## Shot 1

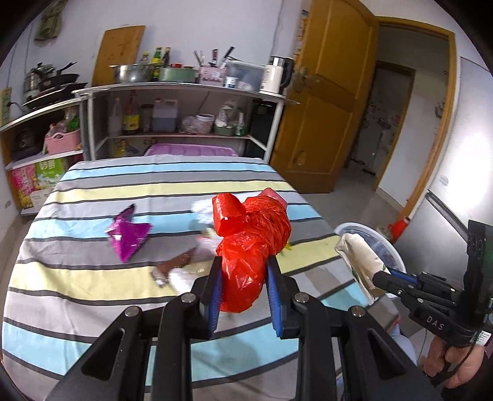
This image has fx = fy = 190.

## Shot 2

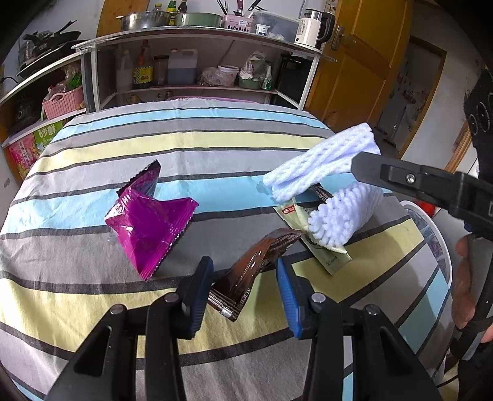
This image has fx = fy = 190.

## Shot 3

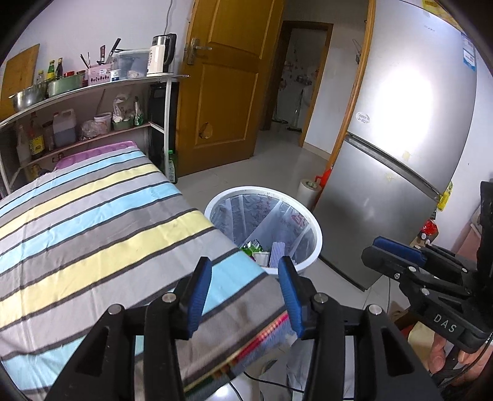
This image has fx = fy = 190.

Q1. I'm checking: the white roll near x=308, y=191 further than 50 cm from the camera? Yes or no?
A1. yes

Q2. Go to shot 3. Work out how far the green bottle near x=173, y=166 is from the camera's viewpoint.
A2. approximately 114.0 cm

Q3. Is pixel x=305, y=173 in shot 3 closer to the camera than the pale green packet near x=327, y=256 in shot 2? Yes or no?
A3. no

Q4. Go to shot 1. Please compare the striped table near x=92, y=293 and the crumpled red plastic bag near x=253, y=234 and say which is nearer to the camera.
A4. the crumpled red plastic bag

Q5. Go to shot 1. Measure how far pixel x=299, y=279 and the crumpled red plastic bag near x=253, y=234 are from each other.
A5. approximately 15.8 cm

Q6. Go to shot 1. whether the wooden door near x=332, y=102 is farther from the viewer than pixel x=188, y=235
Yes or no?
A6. yes

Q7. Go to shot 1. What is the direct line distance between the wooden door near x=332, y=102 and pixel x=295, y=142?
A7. approximately 45.1 cm

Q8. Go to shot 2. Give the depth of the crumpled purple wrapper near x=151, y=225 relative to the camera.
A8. approximately 11.0 cm

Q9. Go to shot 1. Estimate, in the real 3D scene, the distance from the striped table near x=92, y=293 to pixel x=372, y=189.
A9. approximately 295.4 cm

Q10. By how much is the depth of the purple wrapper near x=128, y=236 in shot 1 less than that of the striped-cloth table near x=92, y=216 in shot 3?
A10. 3.1 cm

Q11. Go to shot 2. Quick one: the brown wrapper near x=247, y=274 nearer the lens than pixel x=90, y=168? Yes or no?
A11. yes

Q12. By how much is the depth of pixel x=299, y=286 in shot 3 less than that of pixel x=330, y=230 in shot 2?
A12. 3.9 cm

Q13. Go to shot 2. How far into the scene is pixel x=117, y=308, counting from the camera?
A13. approximately 6.3 cm

